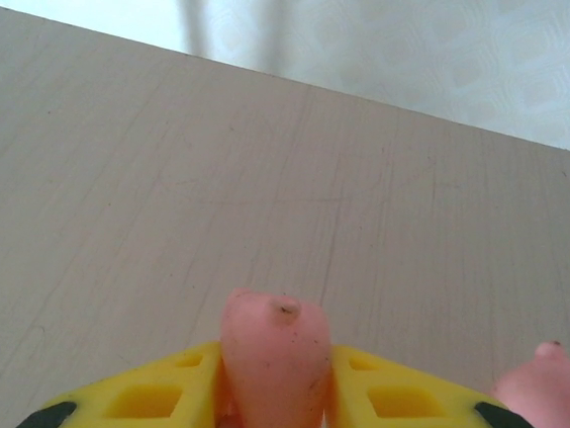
Between the shelf at (x=153, y=186) and the pink pig at (x=274, y=338), the greater distance from the camera belongs to the shelf.
The distance separating the shelf at (x=153, y=186) and the pink pig at (x=274, y=338) is roughly 8.5 cm.
The camera sees the spot at (x=470, y=425) at a depth of 5.9 cm.
The camera sees the spot at (x=30, y=268) at a depth of 12.0 cm.
The estimated depth of the spot at (x=363, y=60) from the camera is 37.1 cm.
